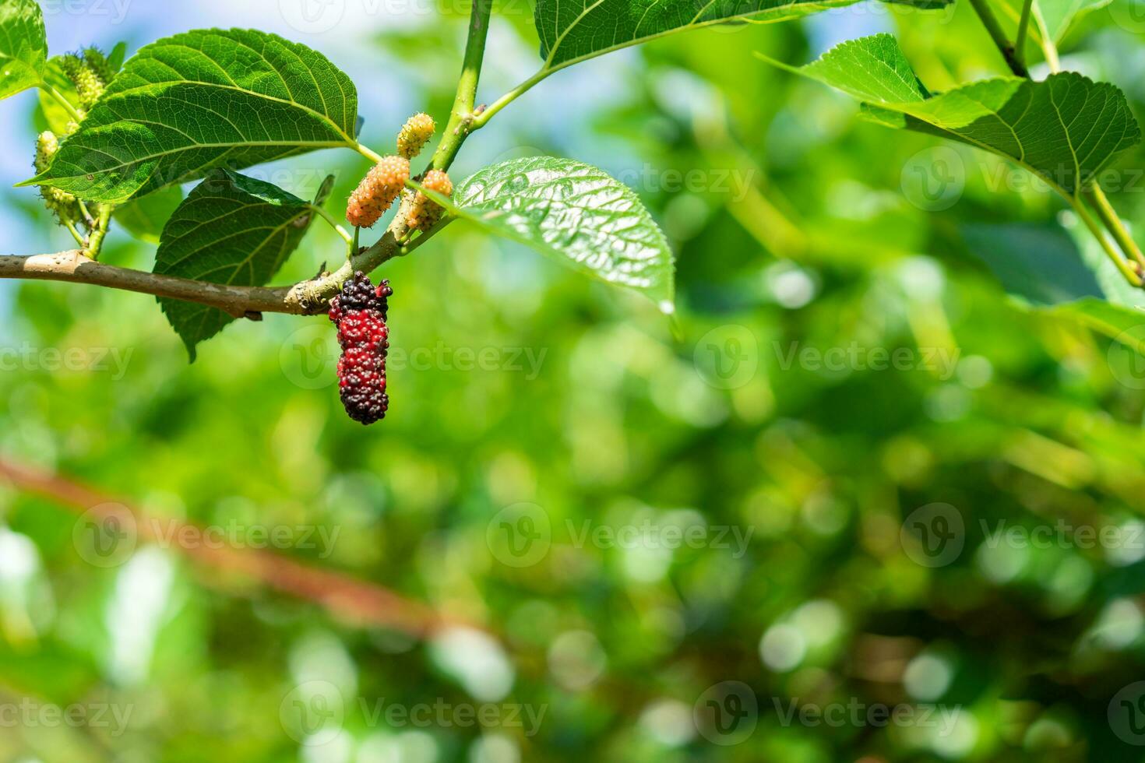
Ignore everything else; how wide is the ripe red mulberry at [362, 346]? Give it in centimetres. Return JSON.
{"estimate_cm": 0.9}
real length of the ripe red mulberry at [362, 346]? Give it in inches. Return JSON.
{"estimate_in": 1.1}
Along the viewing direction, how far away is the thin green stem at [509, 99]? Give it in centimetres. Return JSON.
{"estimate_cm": 28.8}
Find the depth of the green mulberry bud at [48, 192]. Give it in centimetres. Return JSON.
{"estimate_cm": 28.8}
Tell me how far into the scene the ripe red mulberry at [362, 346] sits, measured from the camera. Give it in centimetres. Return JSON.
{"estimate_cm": 26.2}
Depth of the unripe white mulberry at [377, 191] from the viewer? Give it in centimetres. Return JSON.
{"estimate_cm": 27.2}
